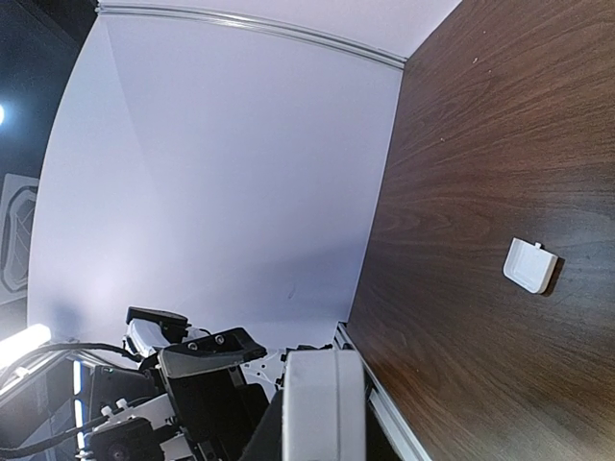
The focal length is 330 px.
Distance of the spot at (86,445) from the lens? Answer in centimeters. The depth is 12.6 cm.
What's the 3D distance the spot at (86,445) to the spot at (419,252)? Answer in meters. My estimate is 0.475 m.
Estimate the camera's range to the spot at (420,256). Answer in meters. Roughly 0.479 m.
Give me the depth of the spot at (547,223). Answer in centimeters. About 23.7 cm.
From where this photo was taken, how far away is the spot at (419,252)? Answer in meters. Maybe 0.487 m.
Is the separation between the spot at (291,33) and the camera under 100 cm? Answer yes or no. Yes
